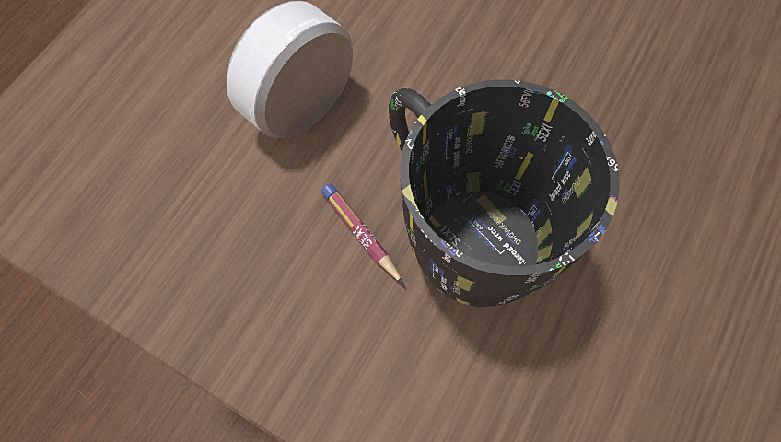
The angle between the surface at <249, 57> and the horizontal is 33°.
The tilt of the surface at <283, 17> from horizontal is 11°.
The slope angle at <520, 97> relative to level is 90°.
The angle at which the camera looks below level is 69°.
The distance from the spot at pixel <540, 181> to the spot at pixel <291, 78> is 16.2 cm.
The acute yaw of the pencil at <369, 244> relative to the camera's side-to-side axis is 53°.
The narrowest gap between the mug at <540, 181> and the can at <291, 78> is 5.7 cm.
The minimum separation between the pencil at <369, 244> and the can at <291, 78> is 4.3 cm.
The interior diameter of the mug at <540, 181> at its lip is 9.2 cm.
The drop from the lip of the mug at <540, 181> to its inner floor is 10.7 cm.
